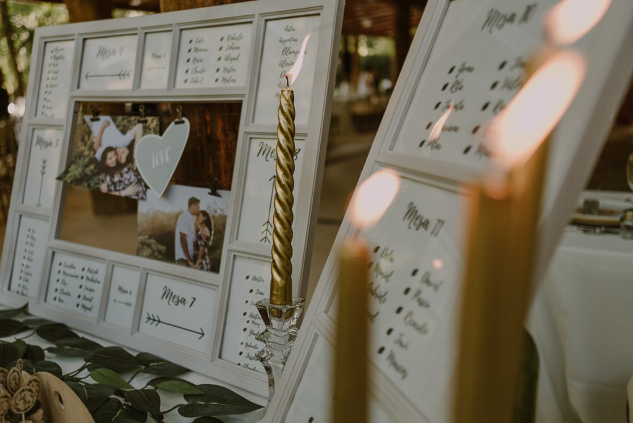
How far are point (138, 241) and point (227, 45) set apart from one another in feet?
1.52

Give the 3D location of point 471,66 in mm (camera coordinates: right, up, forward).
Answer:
(147, 137, 500)

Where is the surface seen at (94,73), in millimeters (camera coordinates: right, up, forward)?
(-525, 326, 1255)

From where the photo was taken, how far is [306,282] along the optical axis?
2.93 ft

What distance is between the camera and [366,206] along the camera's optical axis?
12.2 inches

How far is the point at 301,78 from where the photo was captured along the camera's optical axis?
92cm

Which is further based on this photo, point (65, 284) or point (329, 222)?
point (329, 222)

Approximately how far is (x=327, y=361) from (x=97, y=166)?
0.83 metres

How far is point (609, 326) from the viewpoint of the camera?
50.2 inches

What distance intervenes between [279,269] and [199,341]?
388 mm

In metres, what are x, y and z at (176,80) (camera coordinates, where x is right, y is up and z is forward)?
(-0.29, 0.27, 1.11)

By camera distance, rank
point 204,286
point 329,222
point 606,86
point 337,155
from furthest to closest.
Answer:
point 337,155 → point 329,222 → point 204,286 → point 606,86

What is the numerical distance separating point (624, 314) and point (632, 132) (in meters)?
9.07

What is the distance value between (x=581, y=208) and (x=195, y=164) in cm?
118

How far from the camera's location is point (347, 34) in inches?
587

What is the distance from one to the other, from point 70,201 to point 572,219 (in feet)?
10.4

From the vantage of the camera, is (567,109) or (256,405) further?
(256,405)

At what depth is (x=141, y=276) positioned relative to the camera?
1099mm

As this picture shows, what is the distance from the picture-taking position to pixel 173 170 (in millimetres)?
1086

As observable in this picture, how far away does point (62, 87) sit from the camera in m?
1.33

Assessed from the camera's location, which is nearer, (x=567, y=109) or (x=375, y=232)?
(x=567, y=109)

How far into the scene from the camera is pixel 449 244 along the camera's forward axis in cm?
44

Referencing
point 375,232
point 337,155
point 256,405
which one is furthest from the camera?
point 337,155
